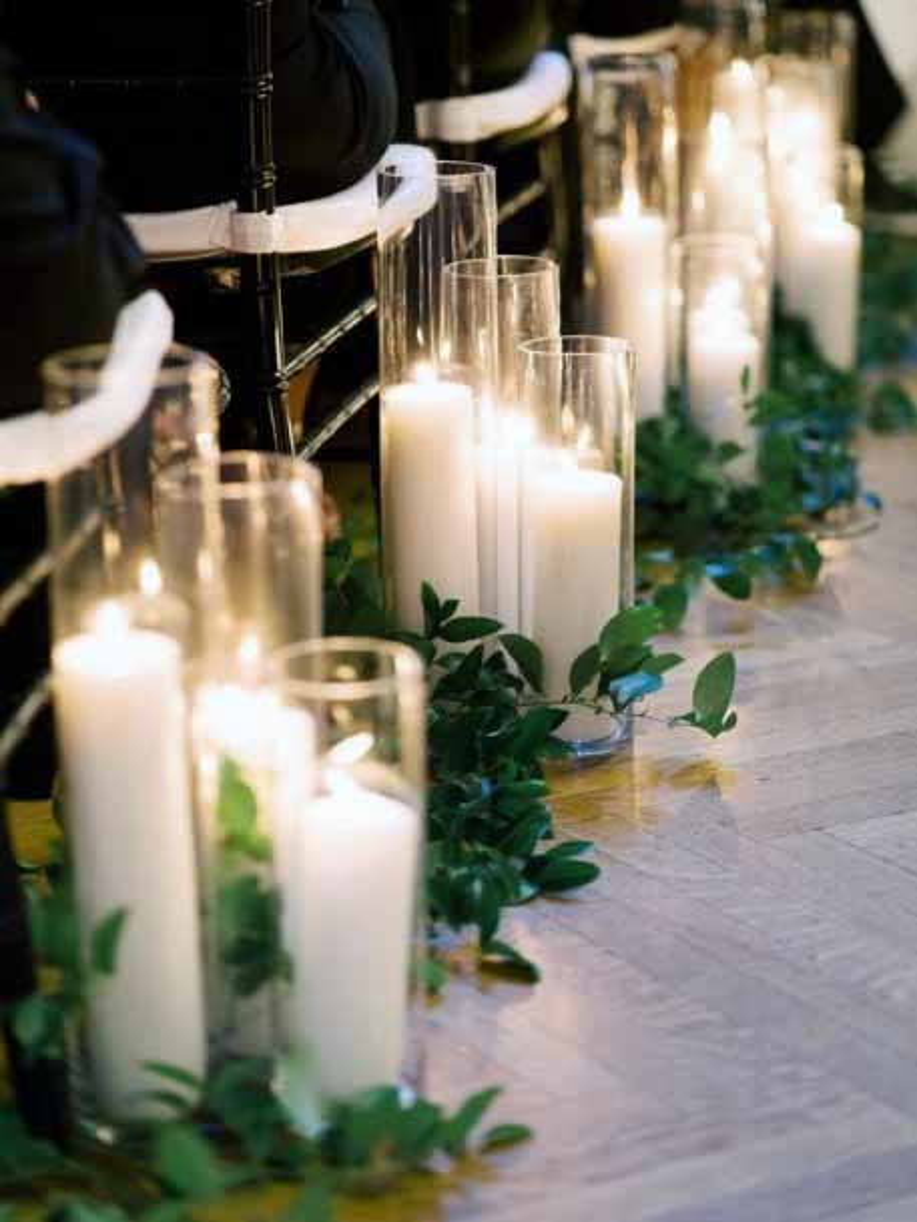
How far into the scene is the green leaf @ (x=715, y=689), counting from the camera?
about 9.4 ft
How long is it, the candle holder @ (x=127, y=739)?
about 1.6 ft
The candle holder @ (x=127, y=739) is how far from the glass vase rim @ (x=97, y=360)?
about 0.8 ft
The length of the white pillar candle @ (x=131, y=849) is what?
about 1.0 ft
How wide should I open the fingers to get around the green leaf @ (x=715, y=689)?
about 0.1 ft
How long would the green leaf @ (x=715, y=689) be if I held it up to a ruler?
about 0.2 ft
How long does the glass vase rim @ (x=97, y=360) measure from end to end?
about 0.4 ft
